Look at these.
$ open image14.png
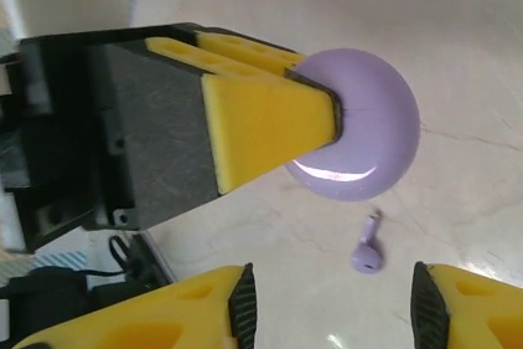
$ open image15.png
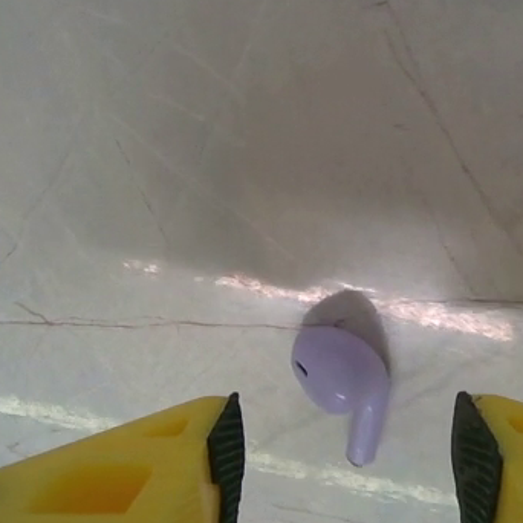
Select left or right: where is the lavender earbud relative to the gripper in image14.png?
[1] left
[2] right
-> [2]
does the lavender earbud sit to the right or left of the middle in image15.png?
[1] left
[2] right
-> [2]
